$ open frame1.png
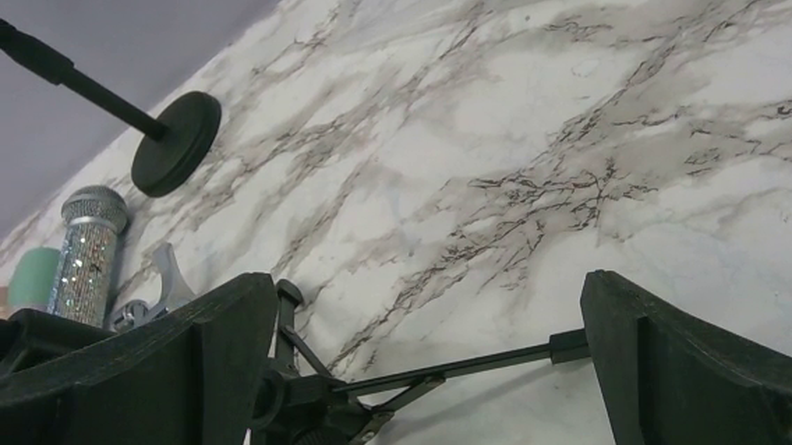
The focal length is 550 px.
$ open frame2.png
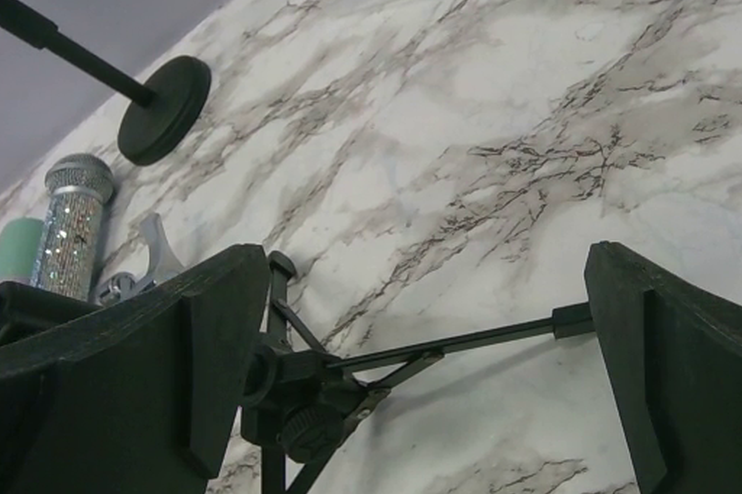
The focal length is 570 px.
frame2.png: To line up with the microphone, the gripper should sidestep left.
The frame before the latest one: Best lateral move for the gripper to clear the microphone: right.
